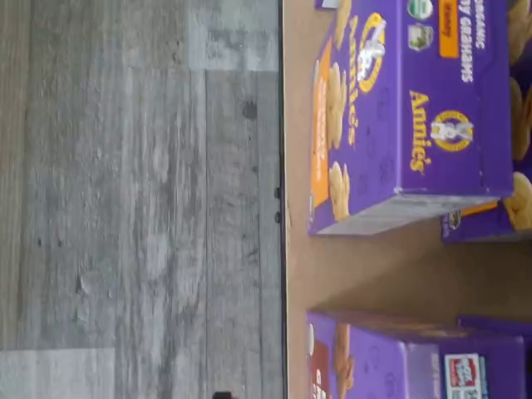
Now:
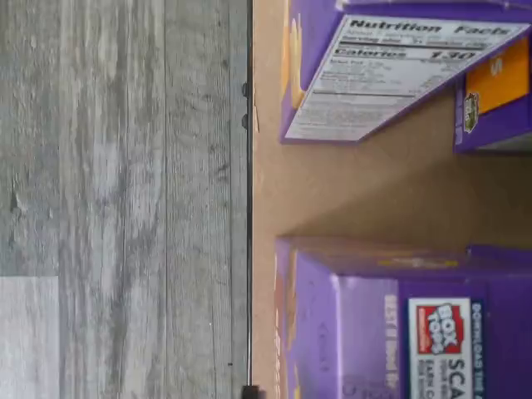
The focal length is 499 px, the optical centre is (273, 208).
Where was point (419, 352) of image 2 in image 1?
[452, 386]
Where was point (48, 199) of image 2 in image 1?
[108, 281]
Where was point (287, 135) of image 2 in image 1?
[318, 232]
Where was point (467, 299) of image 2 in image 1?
[476, 354]
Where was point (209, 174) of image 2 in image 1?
[242, 257]
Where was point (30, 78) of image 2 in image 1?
[96, 182]
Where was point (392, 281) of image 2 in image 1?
[435, 345]
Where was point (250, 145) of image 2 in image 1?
[283, 237]
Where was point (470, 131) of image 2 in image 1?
[454, 228]
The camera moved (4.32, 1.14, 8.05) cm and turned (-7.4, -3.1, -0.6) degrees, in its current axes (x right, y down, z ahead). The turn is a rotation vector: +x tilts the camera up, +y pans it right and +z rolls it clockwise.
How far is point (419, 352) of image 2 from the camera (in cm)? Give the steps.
Match in image 1: (452, 386)
Lens distortion: small
Corrected for the turn = (452, 386) rotated by (7.4, 3.1, 0.6) degrees = (474, 321)
Shift in x = 474 − 419 = 55 px
Pixels from centre = 474 − 273 = 201 px
Depth = (focal length × move right − pixels from centre × move ahead) / shift = (499 × 4.32 − 201 × 8.05) / 55 = (2155.68 − 1618.05) / 55 = 537.63 / 55 = 9.8 cm
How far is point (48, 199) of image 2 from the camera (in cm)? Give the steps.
Match in image 1: (108, 281)
Lens distortion: small
Corrected for the turn = (108, 281) rotated by (7.4, 3.1, 0.6) degrees = (139, 214)
Shift in x = 139 − 48 = 91 px
Pixels from centre = 139 − 273 = -134 px
Depth = (focal length × move right − pixels from centre × move ahead) / shift = (499 × 4.32 − (-134) × 8.05) / 91 = (2155.68 − (-1078.7)) / 91 = 3234.38 / 91 = 35.5 cm
